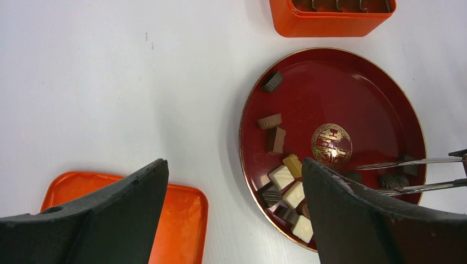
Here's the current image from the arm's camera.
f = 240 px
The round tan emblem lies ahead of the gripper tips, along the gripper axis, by 136mm.
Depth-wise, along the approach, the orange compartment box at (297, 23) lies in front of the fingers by 266mm.
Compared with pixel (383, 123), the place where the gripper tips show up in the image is lower.
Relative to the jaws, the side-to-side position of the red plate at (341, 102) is 169mm right.
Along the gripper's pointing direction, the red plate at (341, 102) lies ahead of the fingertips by 197mm.
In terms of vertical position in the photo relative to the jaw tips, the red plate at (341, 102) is further up.
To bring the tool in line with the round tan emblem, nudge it right.
